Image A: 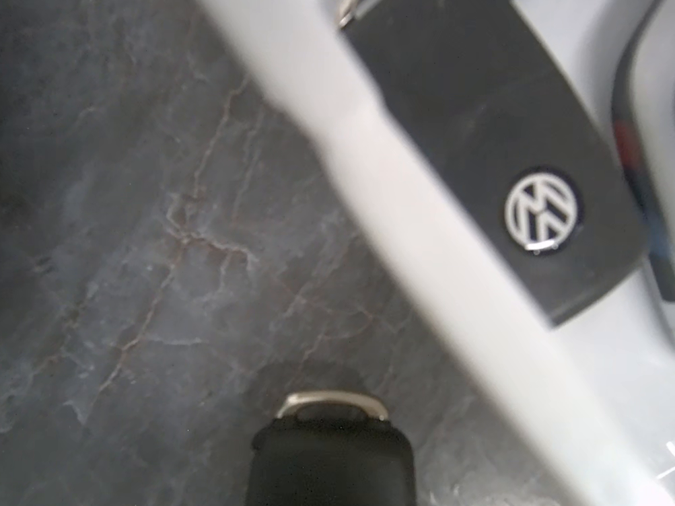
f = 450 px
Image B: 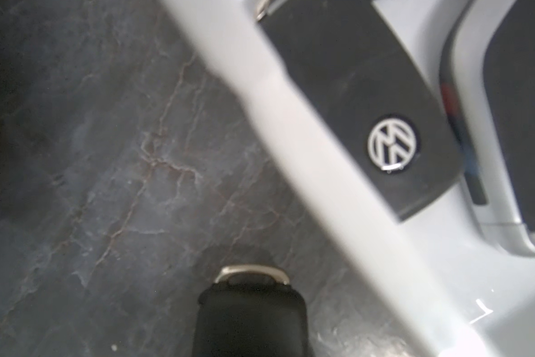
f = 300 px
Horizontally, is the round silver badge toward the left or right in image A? right
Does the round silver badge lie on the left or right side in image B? right
